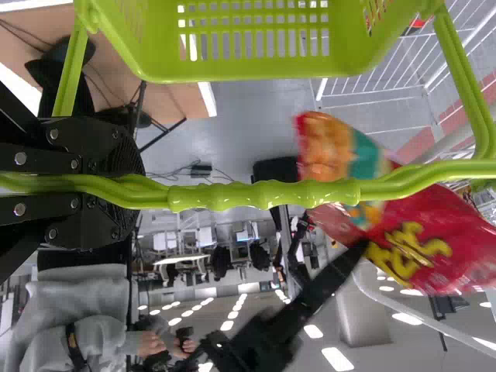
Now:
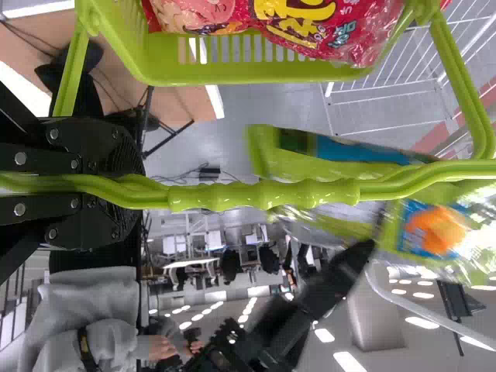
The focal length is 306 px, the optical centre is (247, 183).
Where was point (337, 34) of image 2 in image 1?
moved
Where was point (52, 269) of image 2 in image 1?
[41, 266]
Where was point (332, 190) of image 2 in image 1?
moved
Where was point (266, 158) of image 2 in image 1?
moved
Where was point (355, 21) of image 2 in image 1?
moved
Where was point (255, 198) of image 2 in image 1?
moved
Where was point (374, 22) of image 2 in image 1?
moved
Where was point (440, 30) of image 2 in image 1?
moved
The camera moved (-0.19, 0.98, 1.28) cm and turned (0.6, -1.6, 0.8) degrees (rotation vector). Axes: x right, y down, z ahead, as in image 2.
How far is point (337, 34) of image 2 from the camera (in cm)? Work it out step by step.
In image 1: it moved, so can't triangulate
Depth by eye ≈ 24.7 cm
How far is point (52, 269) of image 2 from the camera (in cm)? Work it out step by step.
In image 1: (41, 266)
Lens distortion: small
Without the rotation = (41, 266) rotated by (-0.6, 1.6, -0.8) degrees = (54, 271)
Disparity in x = 54 − 52 = 2 px, too small to triangulate
Depth by eye ≈ 121.0 cm
